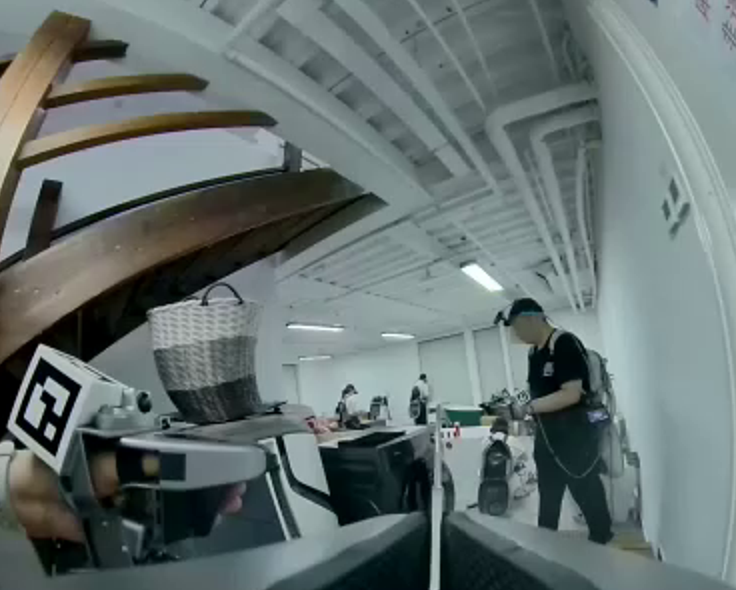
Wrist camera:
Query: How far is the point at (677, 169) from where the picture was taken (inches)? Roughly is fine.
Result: 19 in
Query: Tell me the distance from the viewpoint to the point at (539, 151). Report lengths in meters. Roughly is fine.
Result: 1.49 m
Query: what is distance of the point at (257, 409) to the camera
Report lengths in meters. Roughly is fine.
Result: 1.17 m
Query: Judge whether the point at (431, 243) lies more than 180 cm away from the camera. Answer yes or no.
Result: yes
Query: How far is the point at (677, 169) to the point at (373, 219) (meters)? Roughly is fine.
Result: 2.13 m
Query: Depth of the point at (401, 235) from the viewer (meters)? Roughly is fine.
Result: 2.92 m
